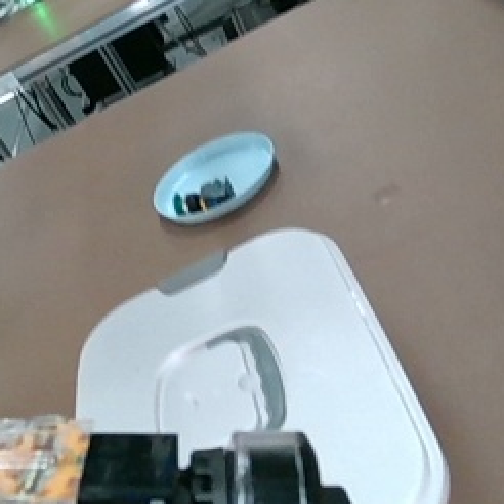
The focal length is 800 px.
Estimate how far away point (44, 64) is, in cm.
218.4
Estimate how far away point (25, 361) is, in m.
1.001
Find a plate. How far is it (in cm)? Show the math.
Pixel: (240, 156)
Endpoints: (156, 209), (273, 150)
Apparent size = √((273 - 156)² + (209 - 150)²) = 131 px
Actual size ≈ 18.1 cm
Depth = focal length · actual size / apparent size = 800 · 18.1 / 131 = 110.5 cm
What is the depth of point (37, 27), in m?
2.430
